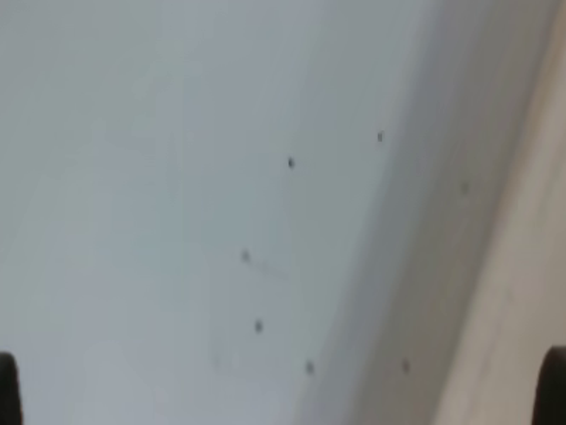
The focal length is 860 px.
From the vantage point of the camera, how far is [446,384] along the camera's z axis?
0.301 metres

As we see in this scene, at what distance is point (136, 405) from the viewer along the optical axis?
305 millimetres

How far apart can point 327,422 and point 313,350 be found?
2.7cm

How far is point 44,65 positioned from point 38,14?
0.017 meters

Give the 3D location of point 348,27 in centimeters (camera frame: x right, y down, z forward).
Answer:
(2.1, -6.0, 28.0)

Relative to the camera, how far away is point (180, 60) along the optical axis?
28.3cm

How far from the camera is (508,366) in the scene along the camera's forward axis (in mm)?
300

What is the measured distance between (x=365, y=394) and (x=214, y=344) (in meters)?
0.056

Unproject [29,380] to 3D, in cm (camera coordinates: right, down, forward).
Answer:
(-9.0, 6.0, 30.5)

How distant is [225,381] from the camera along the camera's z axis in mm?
303

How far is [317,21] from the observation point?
0.280 m

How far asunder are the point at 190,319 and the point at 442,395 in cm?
9.1

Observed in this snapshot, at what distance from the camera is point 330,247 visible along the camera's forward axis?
0.295 meters

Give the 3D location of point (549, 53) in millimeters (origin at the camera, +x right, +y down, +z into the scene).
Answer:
(86, -51, 281)

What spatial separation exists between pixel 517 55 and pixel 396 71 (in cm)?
3.9

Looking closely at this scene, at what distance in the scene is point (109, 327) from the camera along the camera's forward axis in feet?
0.984

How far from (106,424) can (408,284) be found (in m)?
0.118

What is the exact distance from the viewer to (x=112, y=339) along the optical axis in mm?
301
